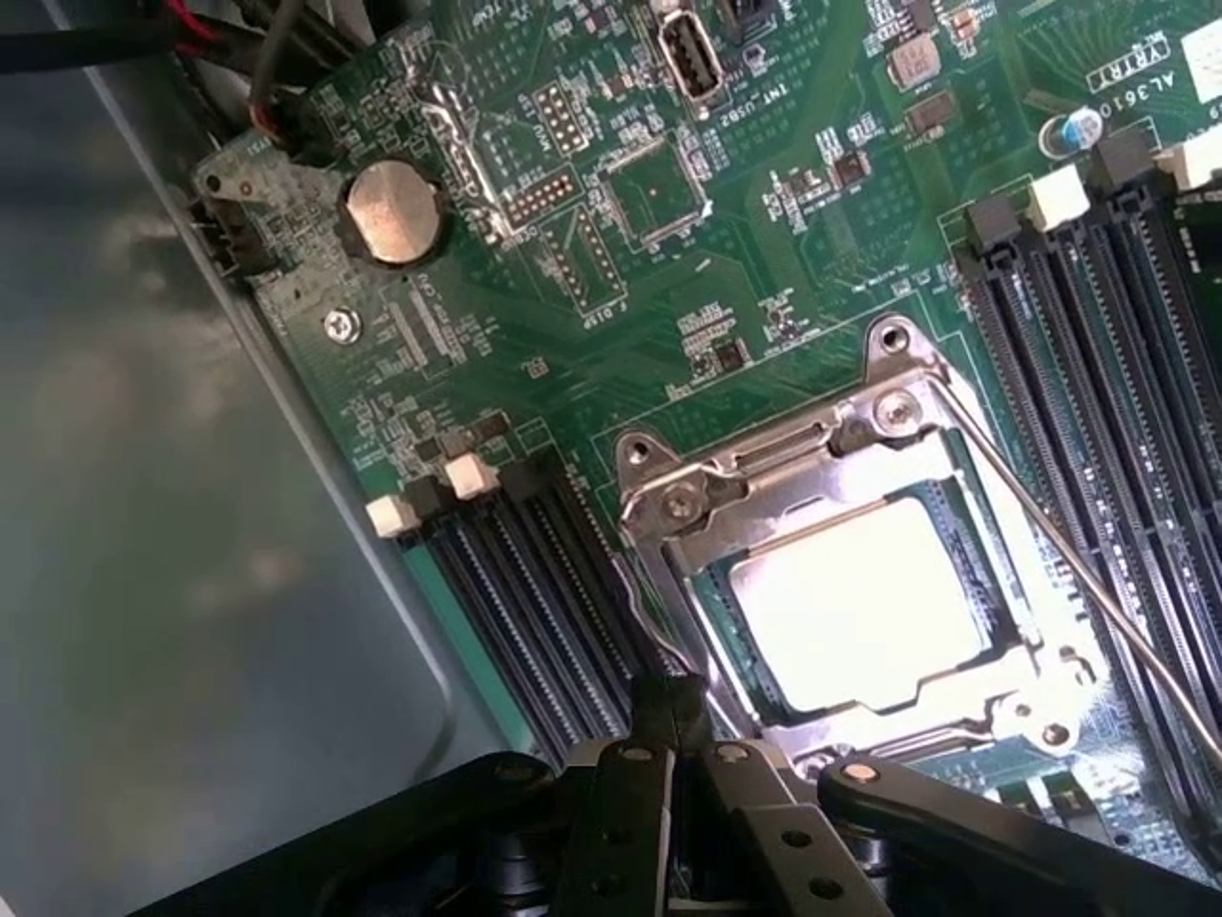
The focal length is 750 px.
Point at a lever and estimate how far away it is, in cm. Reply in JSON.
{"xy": [1089, 583], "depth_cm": 13.0}
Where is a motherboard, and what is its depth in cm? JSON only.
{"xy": [764, 251], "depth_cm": 14.6}
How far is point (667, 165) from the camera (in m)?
0.14
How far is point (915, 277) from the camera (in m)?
0.14
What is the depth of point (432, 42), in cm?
14.5
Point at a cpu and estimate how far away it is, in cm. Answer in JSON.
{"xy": [869, 608], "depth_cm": 15.4}
